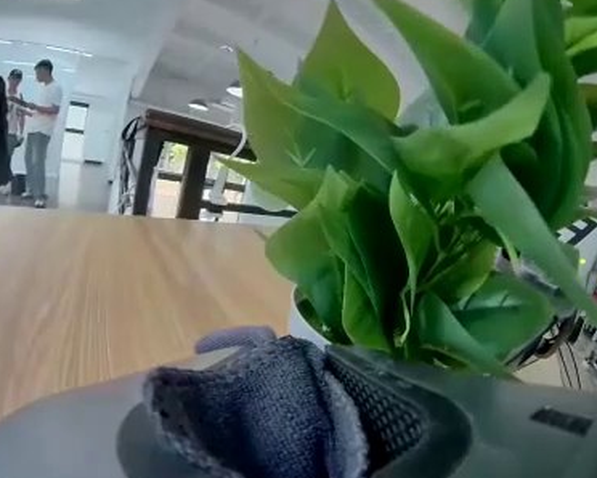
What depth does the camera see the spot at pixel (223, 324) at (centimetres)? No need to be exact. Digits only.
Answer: 27
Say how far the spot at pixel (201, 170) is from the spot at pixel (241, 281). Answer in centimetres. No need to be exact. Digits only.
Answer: 47
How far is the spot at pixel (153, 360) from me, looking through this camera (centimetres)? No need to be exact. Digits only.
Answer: 19
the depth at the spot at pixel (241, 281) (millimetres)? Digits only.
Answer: 379
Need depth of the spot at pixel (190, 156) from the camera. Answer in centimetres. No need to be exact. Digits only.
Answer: 67
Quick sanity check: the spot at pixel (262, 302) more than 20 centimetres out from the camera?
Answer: Yes.
